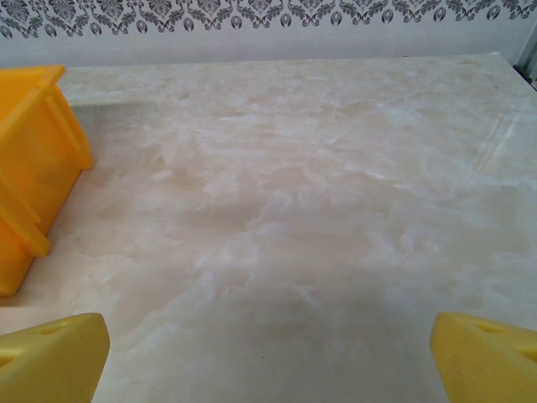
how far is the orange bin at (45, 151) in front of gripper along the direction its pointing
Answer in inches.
about 6.2 in
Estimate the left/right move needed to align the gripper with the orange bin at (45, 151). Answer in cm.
15.9 cm left
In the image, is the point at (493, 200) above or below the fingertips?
above
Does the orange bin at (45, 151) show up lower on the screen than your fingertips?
no
